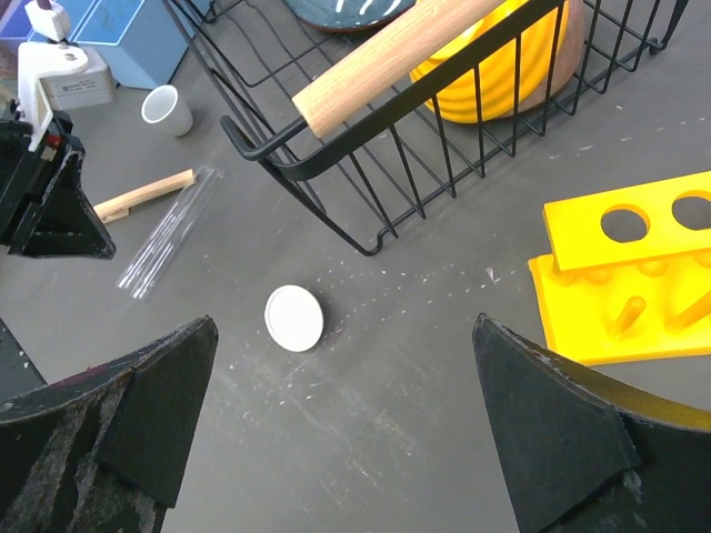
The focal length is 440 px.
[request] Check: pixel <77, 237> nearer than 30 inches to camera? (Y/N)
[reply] Y
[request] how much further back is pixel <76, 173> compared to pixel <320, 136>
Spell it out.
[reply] Six inches
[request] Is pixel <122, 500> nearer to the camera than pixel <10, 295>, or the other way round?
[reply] Pixel <122, 500>
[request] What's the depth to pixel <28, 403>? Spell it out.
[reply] Three inches
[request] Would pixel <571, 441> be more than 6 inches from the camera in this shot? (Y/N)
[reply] N
